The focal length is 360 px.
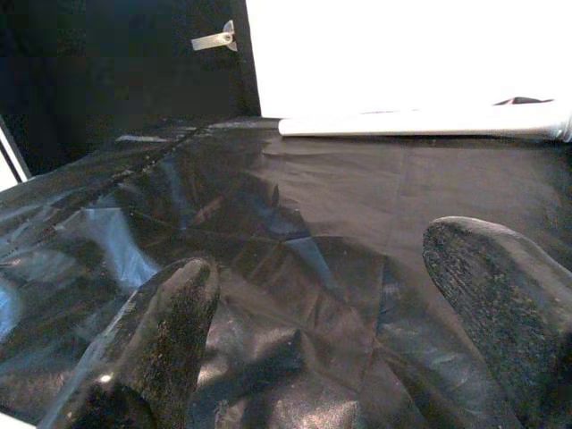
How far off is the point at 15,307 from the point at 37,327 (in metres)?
0.035

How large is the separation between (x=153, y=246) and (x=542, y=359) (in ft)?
0.933

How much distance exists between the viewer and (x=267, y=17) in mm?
645

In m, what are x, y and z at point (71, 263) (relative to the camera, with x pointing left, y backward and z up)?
(0.170, -0.283, -0.042)

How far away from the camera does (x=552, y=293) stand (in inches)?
2.43

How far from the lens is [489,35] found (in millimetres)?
532

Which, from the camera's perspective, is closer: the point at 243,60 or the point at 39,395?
the point at 39,395

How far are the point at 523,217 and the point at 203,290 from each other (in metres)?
0.303

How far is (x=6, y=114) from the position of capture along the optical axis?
0.897 metres

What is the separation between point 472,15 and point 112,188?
554mm

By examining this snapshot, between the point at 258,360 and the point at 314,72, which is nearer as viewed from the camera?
the point at 258,360

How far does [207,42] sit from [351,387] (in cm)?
76.0

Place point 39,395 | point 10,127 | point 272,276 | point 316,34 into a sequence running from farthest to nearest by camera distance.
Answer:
point 10,127 → point 316,34 → point 272,276 → point 39,395

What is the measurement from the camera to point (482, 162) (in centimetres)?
41.2

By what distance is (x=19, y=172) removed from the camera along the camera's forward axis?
3.070ft

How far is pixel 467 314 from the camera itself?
85mm

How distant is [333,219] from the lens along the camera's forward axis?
0.332 m

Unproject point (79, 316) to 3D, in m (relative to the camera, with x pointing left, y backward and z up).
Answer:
(0.131, -0.226, -0.068)

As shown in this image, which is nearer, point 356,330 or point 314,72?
point 356,330

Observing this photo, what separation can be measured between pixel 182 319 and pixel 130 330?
0.013 m

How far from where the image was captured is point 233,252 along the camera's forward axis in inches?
11.41

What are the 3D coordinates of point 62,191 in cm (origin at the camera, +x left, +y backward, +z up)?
(26.1, -41.6, 2.1)

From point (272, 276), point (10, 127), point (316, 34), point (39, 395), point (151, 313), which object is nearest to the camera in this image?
point (151, 313)
